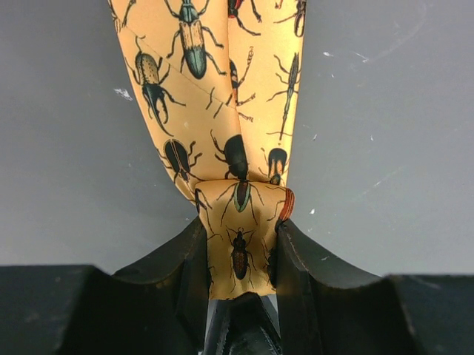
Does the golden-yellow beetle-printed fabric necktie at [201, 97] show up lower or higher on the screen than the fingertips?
higher
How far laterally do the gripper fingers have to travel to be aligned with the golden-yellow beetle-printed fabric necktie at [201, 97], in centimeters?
1.5 centimeters left
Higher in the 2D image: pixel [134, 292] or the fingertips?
the fingertips
